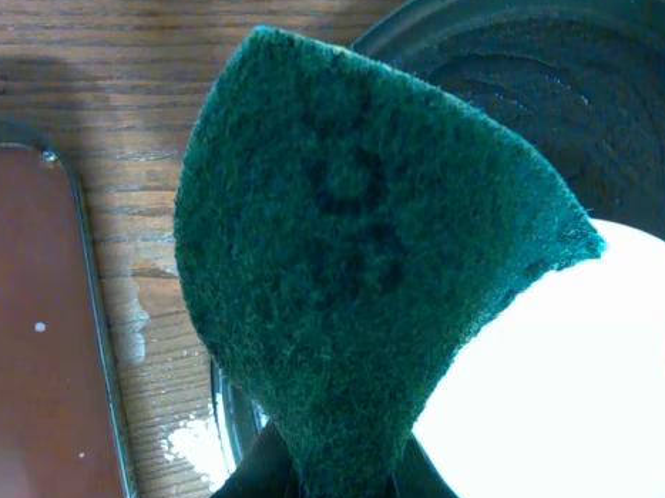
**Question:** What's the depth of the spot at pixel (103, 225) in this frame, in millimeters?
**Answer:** 188 mm

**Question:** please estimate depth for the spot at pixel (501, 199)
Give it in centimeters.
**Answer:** 6.5 cm

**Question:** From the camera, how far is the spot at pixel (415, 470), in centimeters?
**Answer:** 6.3 cm

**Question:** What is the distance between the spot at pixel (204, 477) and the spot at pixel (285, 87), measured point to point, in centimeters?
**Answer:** 20.3 cm

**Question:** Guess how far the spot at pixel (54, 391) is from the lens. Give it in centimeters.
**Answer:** 18.8 cm

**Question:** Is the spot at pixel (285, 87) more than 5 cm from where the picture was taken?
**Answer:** Yes

